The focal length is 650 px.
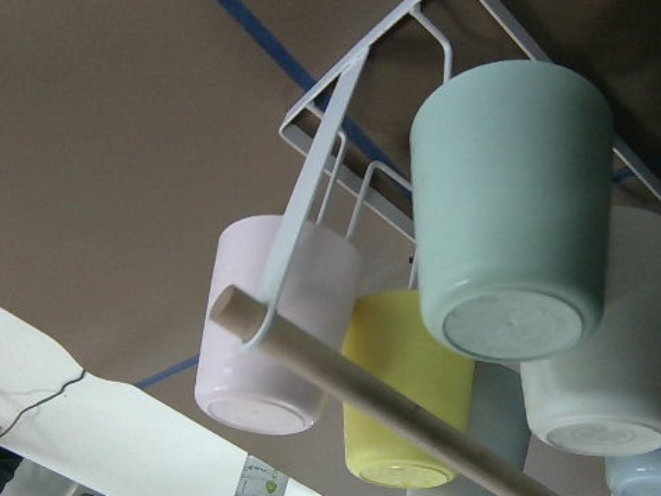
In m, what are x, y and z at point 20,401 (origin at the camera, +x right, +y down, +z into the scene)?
(-0.481, 0.240, 1.028)

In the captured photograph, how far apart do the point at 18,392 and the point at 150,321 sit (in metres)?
0.57

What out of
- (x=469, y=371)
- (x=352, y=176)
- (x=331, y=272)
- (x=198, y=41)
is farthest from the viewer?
(x=352, y=176)

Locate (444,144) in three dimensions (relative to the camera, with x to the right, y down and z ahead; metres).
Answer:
(0.039, -0.035, 0.220)

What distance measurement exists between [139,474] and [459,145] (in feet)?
3.65

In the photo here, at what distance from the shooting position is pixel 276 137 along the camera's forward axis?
380 millimetres

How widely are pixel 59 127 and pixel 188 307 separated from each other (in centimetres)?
17.7

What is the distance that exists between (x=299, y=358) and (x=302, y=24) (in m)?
0.18

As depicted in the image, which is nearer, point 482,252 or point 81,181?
point 482,252

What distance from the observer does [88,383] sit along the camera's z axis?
927 millimetres

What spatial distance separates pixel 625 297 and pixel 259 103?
8.69 inches

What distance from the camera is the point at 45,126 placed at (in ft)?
1.37

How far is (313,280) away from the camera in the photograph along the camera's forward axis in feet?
0.97

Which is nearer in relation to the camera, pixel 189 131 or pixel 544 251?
pixel 544 251

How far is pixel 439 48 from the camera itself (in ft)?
1.04

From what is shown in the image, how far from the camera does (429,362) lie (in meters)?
0.31

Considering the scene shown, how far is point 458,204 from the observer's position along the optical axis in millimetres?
203

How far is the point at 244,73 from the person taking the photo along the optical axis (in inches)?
13.91

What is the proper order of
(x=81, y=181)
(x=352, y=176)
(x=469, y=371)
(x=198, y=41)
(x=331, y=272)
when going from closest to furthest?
(x=331, y=272) → (x=469, y=371) → (x=198, y=41) → (x=352, y=176) → (x=81, y=181)

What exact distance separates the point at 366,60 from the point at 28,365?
2.559 feet

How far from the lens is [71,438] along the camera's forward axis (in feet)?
3.61

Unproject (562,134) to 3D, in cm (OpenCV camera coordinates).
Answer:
(7.4, -3.6, 20.5)

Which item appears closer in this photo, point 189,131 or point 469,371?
point 469,371
